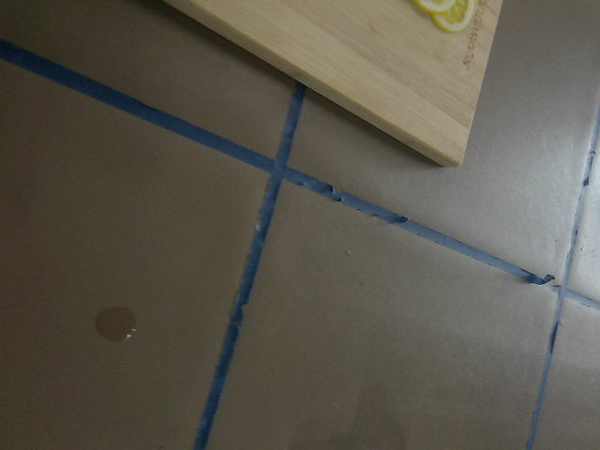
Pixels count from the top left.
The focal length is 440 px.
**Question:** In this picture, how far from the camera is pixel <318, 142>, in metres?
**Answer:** Estimated at 0.341 metres.

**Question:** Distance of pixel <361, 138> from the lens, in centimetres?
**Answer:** Maybe 36.1 centimetres.

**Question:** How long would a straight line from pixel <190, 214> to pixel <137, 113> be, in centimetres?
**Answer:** Approximately 7.2 centimetres.

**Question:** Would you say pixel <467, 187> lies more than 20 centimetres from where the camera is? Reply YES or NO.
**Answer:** YES.

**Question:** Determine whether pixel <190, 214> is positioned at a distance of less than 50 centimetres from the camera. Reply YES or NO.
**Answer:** YES.

